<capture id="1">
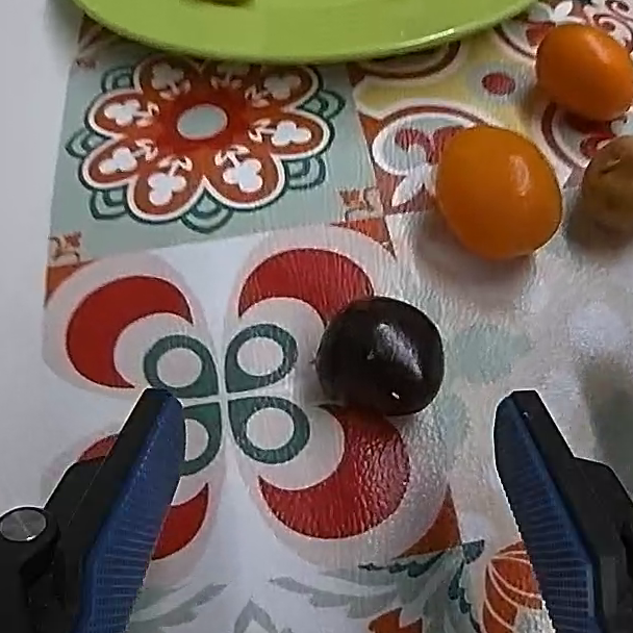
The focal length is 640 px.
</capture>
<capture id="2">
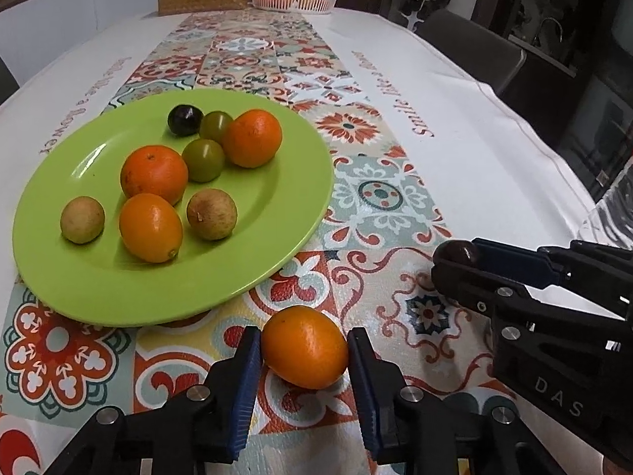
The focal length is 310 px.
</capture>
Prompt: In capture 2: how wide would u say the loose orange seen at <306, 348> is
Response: 3 cm

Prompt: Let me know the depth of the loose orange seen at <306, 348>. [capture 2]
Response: 11 cm

